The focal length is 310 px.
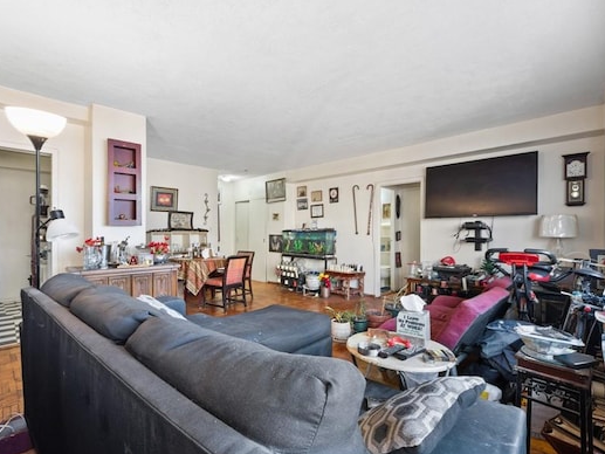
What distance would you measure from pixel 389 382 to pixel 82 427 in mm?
2004

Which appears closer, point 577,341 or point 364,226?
point 577,341

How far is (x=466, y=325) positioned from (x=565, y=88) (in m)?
2.75

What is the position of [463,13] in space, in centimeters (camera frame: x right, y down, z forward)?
(104, -138, 205)

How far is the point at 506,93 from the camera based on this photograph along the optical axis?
3.26 meters

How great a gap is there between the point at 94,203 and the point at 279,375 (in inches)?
147

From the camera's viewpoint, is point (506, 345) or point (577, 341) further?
point (506, 345)

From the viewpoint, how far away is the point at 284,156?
578 cm

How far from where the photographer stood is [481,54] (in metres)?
2.54

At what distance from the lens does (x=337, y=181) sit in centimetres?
651

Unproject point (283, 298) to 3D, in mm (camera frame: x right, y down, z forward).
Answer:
(-357, 1320, 5671)

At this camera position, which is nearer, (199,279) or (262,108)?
(262,108)

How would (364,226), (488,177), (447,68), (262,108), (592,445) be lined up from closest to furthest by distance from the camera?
1. (592,445)
2. (447,68)
3. (262,108)
4. (488,177)
5. (364,226)

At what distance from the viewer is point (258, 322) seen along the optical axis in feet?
7.83

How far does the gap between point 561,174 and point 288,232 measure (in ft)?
15.2

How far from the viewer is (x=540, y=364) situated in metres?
1.49

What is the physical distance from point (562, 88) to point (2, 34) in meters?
4.86

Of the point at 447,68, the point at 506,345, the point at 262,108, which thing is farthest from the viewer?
the point at 262,108

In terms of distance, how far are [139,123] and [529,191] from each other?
509 centimetres

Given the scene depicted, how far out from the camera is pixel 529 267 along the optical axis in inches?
117

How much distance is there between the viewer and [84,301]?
137cm

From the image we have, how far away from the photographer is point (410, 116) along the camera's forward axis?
3892mm

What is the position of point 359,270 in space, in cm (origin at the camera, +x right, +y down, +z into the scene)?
(109, 85, 604)
